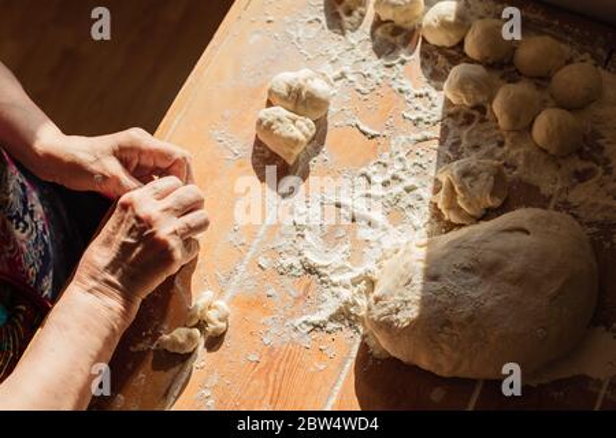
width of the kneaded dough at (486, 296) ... 15.4 cm
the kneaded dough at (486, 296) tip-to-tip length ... 24.0 cm
